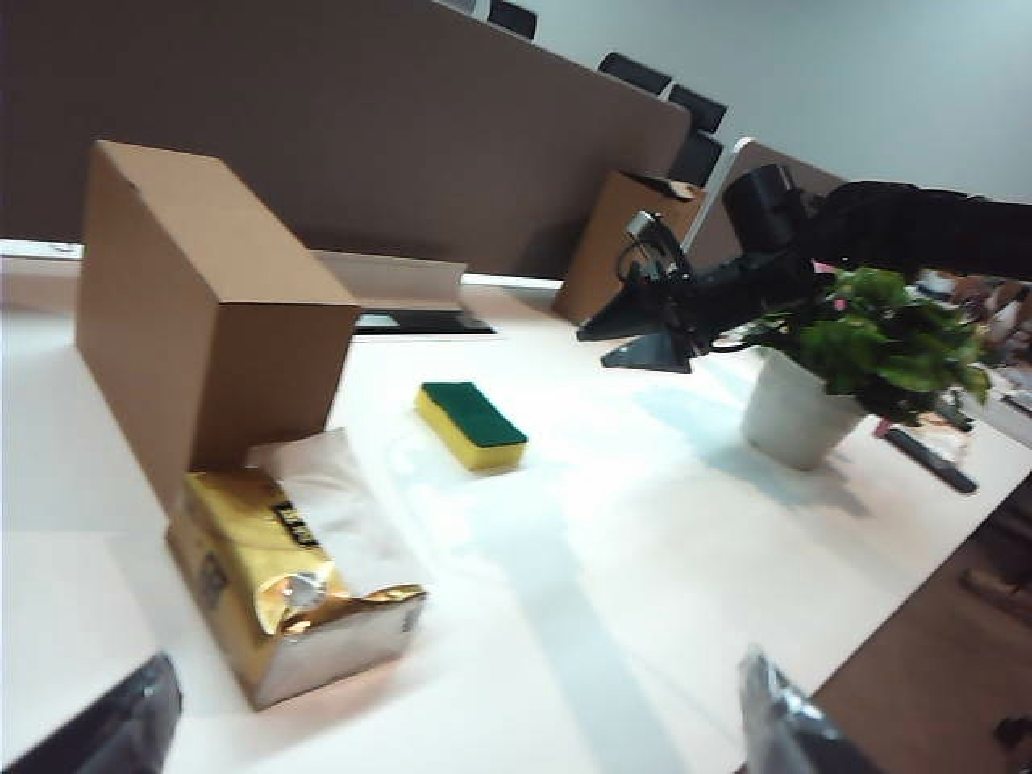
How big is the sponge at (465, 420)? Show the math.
Real span ≈ 11.6 cm
Edges: (427, 382), (509, 464)
Apparent span = √((509 − 427)² + (464 − 382)²) = 116 px
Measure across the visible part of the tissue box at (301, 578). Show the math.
Real span ≈ 13.9 cm
Edges: (244, 470), (351, 672)
Apparent span = √((351 − 244)² + (672 − 470)²) = 229 px
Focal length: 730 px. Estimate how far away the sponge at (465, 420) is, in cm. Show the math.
Distance = focal length × real span ÷ apparent span = 730 × 11.6 ÷ 116 = 73.0 cm
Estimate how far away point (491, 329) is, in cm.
99.4
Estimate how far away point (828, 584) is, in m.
0.763
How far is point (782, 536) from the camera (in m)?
0.818
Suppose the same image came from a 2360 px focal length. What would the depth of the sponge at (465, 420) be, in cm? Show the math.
Distance = focal length × real span ÷ apparent span = 2360 × 11.6 ÷ 116 = 236.0 cm
